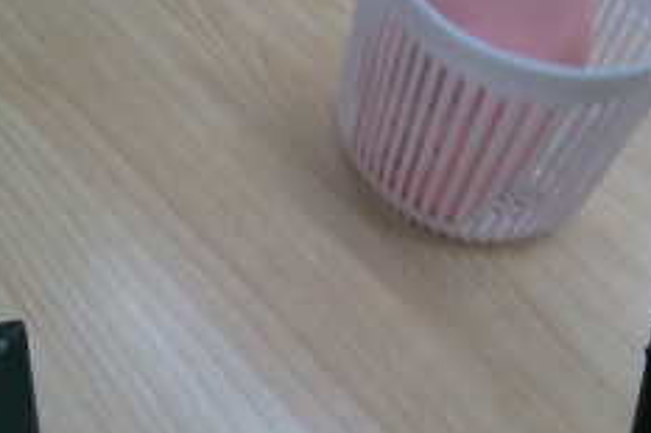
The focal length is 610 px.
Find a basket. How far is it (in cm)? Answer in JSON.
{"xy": [504, 124], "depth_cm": 19.7}
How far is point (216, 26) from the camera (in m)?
0.342
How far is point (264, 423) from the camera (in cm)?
20.8
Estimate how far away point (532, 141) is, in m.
0.200
